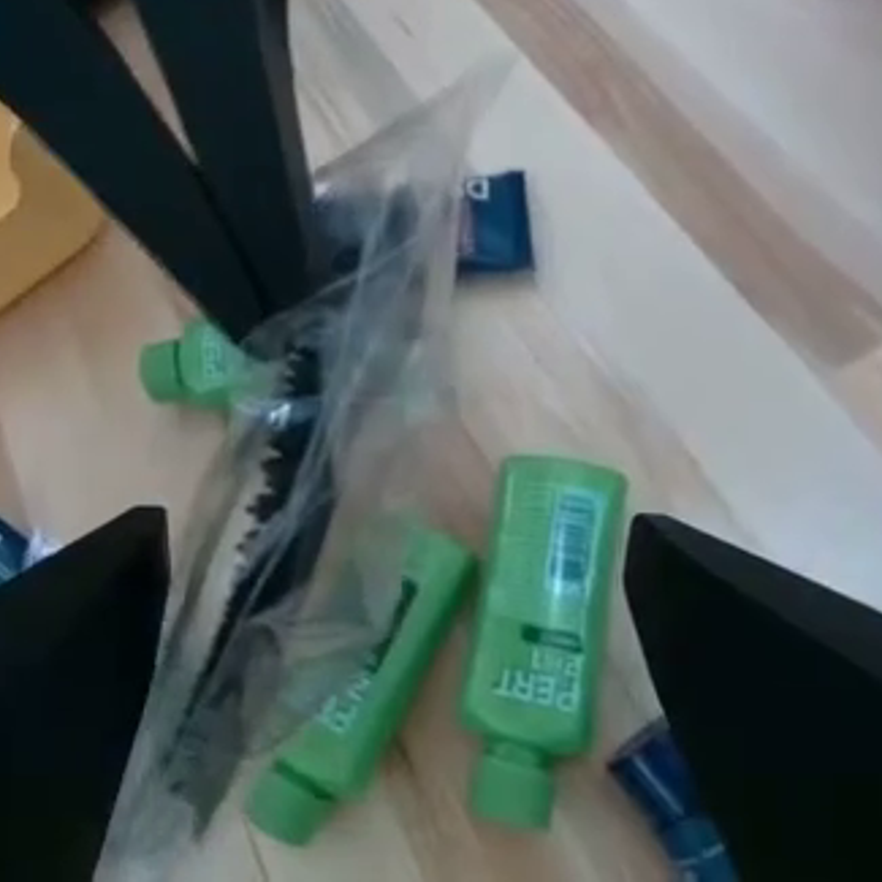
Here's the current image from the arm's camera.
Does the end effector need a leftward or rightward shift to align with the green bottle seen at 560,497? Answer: right
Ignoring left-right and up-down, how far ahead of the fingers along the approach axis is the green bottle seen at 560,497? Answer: ~134mm
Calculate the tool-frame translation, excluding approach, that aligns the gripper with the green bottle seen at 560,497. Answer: right by 59mm; down by 59mm
